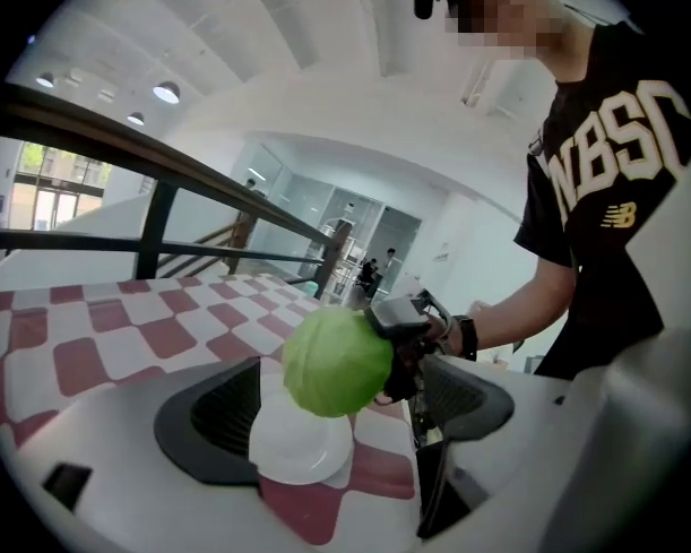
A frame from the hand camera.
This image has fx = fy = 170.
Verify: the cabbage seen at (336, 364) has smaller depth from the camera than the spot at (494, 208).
Yep
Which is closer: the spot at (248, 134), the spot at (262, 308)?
The spot at (262, 308)
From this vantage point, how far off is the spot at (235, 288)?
43.5 cm
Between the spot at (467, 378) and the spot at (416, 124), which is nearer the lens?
The spot at (467, 378)
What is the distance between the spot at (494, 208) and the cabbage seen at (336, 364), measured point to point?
226.5 cm
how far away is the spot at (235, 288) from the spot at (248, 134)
337.6 cm
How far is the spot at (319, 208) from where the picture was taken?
394.4 cm
